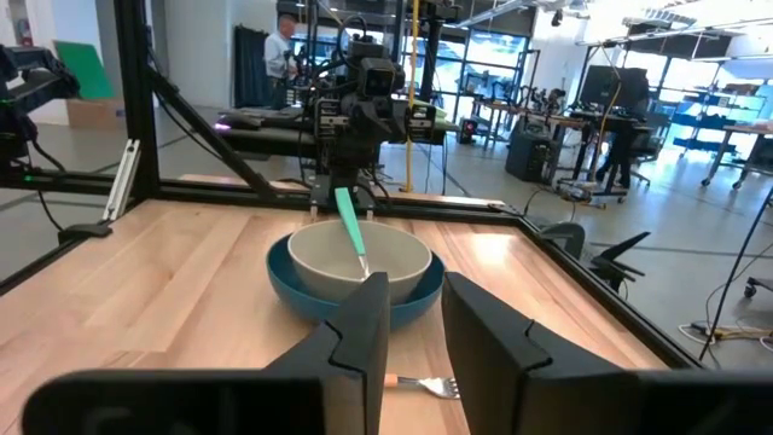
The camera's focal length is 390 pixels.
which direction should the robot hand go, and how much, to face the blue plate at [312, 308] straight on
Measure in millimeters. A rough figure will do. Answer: 84 millimeters left, 163 millimeters down
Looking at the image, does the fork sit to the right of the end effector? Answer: yes
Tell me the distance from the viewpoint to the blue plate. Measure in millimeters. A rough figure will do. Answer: 390 millimeters
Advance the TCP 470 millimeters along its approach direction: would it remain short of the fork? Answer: no
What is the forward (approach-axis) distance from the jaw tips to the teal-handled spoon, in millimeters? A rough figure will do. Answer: 431 millimeters
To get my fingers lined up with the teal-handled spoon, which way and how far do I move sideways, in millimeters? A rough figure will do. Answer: 71 millimeters left
